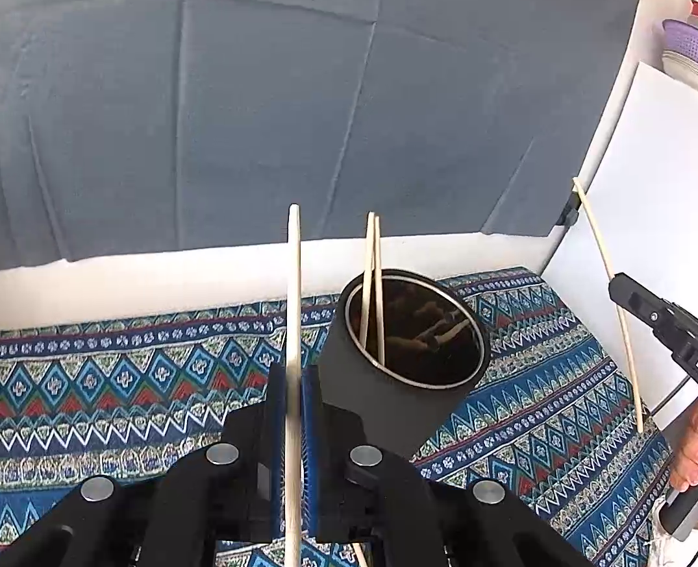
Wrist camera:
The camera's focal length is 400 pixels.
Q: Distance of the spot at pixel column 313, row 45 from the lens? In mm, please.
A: 367 mm
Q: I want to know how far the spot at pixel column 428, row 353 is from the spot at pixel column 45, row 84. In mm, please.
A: 425 mm
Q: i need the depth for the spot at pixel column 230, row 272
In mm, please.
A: 524 mm
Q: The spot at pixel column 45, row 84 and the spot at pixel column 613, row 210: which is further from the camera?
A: The spot at pixel column 613, row 210
